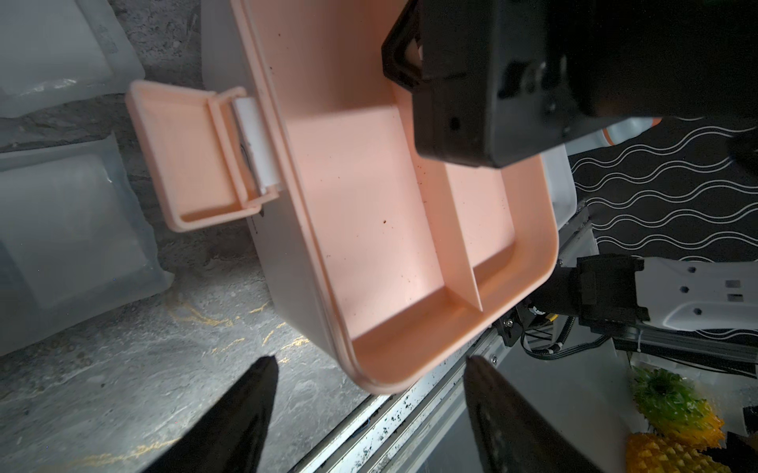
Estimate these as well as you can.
- How much farther forward along the gripper's pointing direction is the lid than the fingertips (cm)? Digits only.
= 3.8
- Can you tell me how I should move the hand, sideways, vertically and forward or back, to get to the white peach-trimmed plastic box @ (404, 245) (cm)? Digits only. Use signs: + is right and up and forward.
= 1.8, 0.5, 7.6
- Which way to the lid from the tool tip, left or right?
= left
